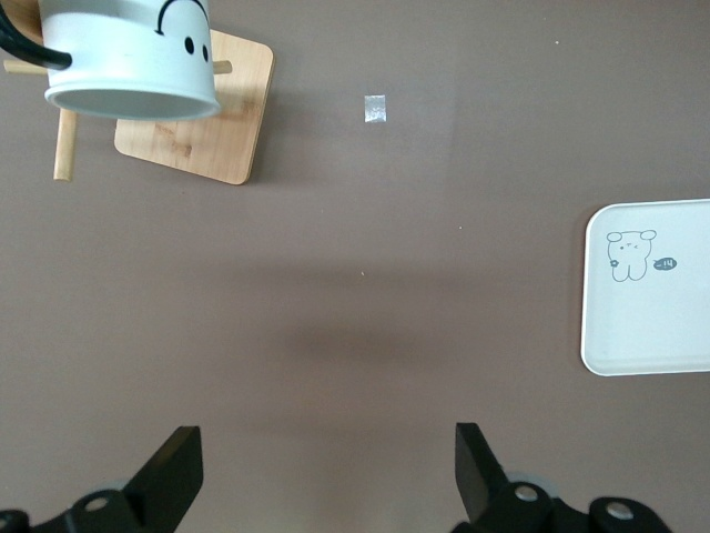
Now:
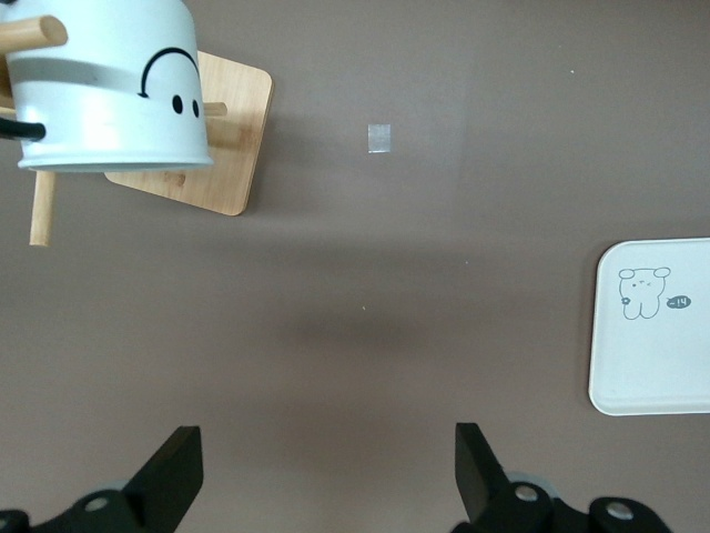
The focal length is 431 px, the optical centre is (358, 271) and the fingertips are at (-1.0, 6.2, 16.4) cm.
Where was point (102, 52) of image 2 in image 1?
out of view
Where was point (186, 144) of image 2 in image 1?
[196, 83]
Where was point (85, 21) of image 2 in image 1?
out of view
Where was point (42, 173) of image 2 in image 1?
[65, 112]
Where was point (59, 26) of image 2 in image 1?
out of view
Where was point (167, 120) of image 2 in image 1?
[180, 58]
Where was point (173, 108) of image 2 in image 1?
[185, 48]
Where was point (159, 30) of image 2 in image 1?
out of view
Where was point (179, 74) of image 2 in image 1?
[191, 18]
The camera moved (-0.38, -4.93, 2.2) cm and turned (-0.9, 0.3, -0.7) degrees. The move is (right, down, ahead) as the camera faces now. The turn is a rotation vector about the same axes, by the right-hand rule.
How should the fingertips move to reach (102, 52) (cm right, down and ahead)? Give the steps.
Match in image 1: out of view, so can't triangulate
Estimated depth ≈ 18.8 cm
Right of the camera = (x - centre x) × depth / focal length = (102 - 358) × 18.8 / 431 = -11.2 cm
Down from the camera = (y - centre y) × depth / focal length = (52 - 271) × 18.8 / 431 = -9.6 cm
From the fingertips = (right, down, depth) - fingertips = (-11.2, -9.6, 18.8) - (-1.0, 6.2, 16.4) = (-10.2, -15.8, 2.4) cm
Would the fingertips close on that exact spot? no
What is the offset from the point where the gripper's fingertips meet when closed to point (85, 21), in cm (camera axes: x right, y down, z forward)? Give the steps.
Match in image 1: out of view, so can't triangulate
Estimated depth ≈ 18.4 cm
Right of the camera ≈ -11.8 cm
Down from the camera ≈ -10.8 cm
From the fingertips = (right, down, depth) - fingertips = (-11.8, -10.8, 18.4) - (-1.0, 6.2, 16.4) = (-10.8, -17.0, 2.0) cm
Would the fingertips close on that exact spot? no
